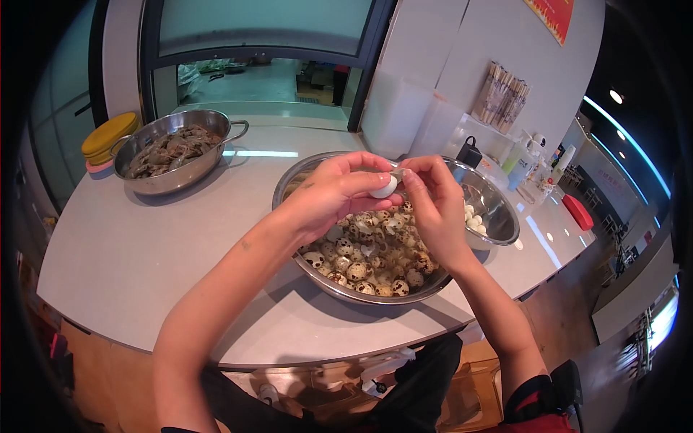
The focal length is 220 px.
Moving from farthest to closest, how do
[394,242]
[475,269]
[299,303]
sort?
[394,242] → [299,303] → [475,269]

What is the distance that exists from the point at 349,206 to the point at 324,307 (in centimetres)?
15.1

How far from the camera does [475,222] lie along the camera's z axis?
0.487 meters

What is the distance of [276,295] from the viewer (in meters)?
0.282

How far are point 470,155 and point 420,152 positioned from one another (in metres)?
0.148

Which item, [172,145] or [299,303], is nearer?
[299,303]

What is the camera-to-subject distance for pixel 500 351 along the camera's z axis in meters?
0.225

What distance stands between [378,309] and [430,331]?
93 millimetres

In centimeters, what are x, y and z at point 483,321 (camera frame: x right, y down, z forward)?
(17.8, 14.3, 23.4)

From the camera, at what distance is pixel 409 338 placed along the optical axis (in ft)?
0.924

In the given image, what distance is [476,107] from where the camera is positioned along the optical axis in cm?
64.5

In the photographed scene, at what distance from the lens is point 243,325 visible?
9.33 inches

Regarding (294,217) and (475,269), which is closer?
(294,217)

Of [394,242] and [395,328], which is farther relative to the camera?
[394,242]

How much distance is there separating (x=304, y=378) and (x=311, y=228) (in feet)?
3.105

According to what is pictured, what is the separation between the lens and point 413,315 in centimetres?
31.0

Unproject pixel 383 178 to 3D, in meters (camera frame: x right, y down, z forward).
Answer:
(0.031, -0.035, 0.209)

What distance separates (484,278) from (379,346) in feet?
0.544

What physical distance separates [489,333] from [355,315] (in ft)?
0.645

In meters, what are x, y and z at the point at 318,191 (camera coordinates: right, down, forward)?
(-0.028, -0.020, 0.187)

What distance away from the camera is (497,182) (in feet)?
2.193

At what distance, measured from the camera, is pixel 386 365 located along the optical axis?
1.665 ft

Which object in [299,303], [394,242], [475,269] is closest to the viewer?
[475,269]
